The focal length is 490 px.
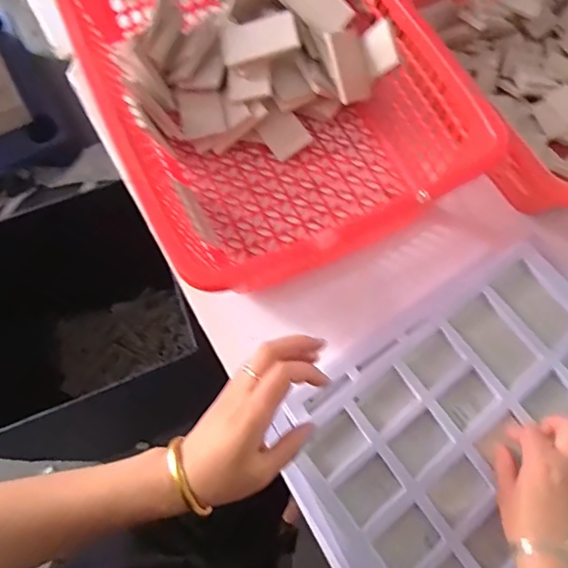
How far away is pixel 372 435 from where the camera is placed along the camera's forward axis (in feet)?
1.575

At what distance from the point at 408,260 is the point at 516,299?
0.133m

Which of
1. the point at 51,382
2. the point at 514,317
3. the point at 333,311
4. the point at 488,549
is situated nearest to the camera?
the point at 488,549

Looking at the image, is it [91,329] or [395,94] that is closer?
[395,94]

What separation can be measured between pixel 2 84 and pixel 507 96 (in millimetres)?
1196

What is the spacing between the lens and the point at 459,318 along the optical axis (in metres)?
0.538

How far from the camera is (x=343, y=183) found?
0.643 metres

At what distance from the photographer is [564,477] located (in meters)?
0.388

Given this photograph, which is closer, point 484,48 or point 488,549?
point 488,549

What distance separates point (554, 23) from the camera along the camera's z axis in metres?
0.638

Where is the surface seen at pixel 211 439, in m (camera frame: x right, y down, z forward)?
(-0.052, 0.115, 0.387)

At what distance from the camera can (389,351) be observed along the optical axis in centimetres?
51.1

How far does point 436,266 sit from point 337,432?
0.790ft

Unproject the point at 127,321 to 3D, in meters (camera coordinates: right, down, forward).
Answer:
(-0.381, 0.087, 1.264)

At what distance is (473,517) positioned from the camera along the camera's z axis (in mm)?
453

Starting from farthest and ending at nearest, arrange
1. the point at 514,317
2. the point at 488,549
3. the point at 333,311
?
the point at 333,311
the point at 514,317
the point at 488,549

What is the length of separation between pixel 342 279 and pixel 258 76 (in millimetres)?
283

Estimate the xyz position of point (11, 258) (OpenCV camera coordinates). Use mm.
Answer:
(-503, -52, 958)

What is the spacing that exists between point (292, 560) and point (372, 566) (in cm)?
63.8

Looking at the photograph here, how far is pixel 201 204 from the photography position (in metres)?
0.637

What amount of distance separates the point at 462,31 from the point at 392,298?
1.224 ft

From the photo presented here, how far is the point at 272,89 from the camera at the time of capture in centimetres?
61.9
